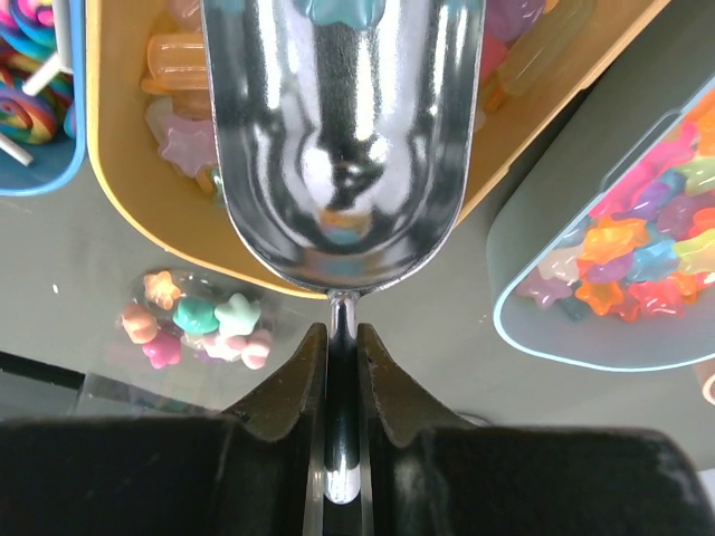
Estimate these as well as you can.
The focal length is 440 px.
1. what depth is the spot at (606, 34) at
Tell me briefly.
The depth of the spot at (606, 34) is 0.091 m.
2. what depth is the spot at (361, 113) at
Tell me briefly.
The depth of the spot at (361, 113) is 0.098 m.
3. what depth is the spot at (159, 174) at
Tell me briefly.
The depth of the spot at (159, 174) is 0.144 m.
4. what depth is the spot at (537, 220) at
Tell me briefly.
The depth of the spot at (537, 220) is 0.143 m.
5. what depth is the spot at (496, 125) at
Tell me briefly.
The depth of the spot at (496, 125) is 0.124 m.
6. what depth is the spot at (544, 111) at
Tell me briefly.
The depth of the spot at (544, 111) is 0.107 m.
